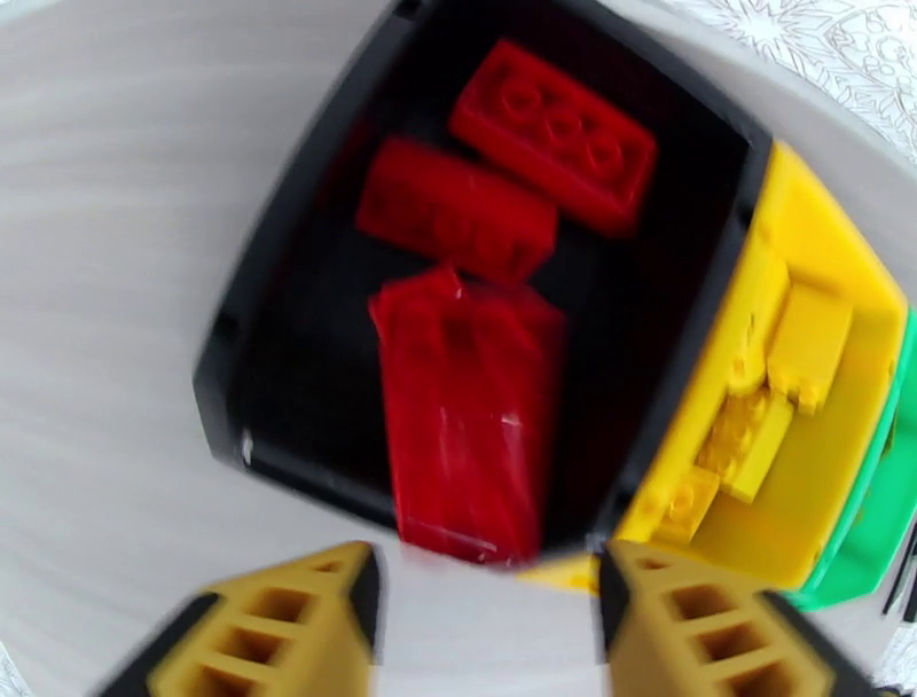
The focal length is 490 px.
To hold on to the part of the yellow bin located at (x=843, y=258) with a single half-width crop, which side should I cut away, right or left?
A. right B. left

B.

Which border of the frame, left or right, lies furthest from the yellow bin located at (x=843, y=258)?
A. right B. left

B.

